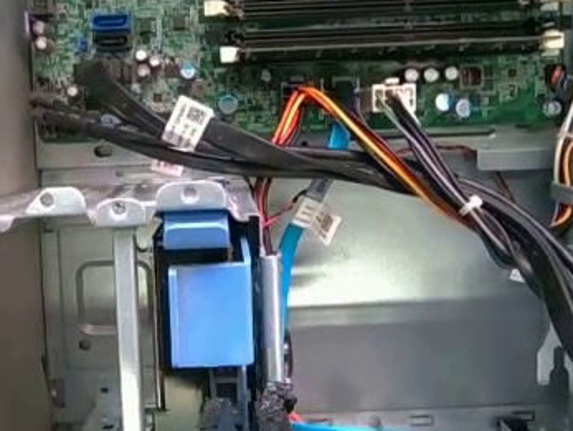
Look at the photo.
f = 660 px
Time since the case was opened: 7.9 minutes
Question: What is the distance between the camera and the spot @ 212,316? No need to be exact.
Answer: Approx. 17 centimeters.

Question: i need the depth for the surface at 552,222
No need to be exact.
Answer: Approx. 30 centimeters.

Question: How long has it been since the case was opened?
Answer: 7.9 minutes

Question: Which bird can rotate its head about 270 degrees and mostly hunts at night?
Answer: An owl

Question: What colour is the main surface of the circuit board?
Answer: Green

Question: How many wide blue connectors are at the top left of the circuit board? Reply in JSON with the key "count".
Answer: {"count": 1}

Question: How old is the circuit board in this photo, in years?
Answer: The photo doesn't show how old the circuit board is.

